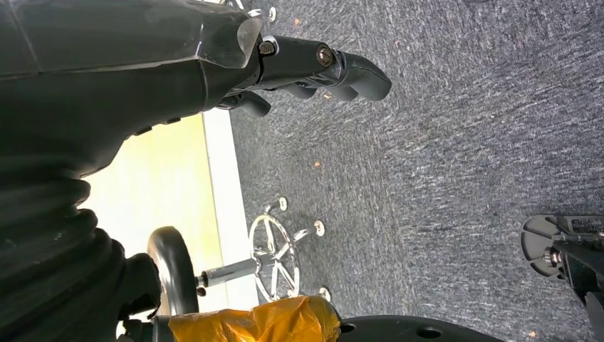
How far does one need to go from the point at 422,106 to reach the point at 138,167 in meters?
1.040

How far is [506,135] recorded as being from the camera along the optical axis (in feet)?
1.717

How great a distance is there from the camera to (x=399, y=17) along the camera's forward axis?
2.191ft

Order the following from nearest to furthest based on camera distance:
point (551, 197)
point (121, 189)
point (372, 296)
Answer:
1. point (551, 197)
2. point (372, 296)
3. point (121, 189)

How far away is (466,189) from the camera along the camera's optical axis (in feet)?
1.915

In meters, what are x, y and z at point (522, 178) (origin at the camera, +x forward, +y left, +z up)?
(0.510, -0.367, -0.008)

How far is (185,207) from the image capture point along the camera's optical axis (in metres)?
1.258

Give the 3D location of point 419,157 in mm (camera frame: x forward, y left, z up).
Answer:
(655, -248, 34)

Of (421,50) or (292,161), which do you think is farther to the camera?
(292,161)

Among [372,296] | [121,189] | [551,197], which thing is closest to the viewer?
[551,197]

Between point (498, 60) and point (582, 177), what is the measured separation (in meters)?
0.228

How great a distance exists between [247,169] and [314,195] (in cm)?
39.2

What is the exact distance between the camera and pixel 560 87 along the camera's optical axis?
1.514 feet

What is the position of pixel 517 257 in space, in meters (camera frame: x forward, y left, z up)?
(0.524, -0.369, -0.144)

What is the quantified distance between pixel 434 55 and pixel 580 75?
0.239m

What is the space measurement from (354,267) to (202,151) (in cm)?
87.0

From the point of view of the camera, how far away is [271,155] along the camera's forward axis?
108.1cm

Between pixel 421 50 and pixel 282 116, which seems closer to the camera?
pixel 421 50

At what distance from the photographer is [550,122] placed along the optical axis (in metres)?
0.475

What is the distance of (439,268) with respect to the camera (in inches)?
25.14

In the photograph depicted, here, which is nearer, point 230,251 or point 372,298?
point 372,298

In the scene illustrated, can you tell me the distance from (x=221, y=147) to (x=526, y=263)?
1.131m

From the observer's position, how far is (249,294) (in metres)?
1.223
